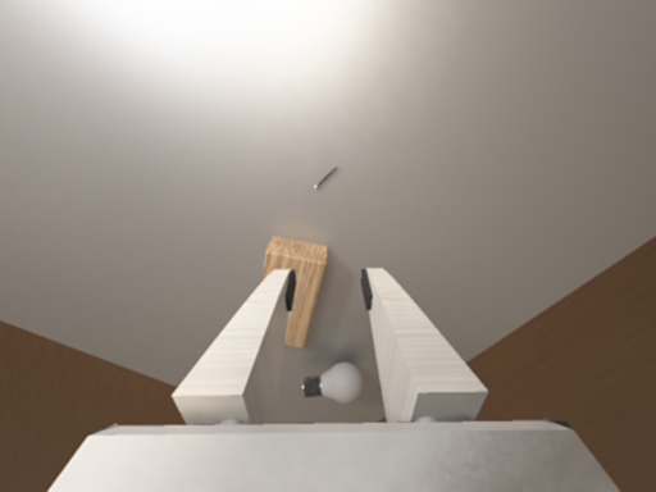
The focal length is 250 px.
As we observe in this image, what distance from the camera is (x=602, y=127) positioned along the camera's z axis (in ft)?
0.673

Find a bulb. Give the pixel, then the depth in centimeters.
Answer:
(336,383), 31.4 centimeters

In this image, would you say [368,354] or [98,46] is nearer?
[98,46]

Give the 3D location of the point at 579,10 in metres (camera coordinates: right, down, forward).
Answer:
(0.173, -0.161, 0.172)

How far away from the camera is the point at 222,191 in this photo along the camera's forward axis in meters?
0.238

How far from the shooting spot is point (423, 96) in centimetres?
19.8

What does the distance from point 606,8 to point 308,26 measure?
204 mm

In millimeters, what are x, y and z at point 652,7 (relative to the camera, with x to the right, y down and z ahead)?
(220, -162, 170)

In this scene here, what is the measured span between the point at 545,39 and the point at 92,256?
0.456 m

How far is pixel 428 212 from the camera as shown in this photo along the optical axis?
0.798ft

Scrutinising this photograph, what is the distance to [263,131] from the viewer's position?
0.697ft

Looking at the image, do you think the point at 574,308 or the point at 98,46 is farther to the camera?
the point at 574,308

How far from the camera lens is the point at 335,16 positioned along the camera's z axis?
176 millimetres

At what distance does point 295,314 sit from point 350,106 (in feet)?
0.663

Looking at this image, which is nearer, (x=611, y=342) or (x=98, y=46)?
(x=98, y=46)

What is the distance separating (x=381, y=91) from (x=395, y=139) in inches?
1.48

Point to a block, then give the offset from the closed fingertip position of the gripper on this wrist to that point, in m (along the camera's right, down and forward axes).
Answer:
(306,281), offset (-0.021, 0.021, 0.131)

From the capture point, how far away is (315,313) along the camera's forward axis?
0.309m

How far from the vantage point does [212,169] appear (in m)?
0.229
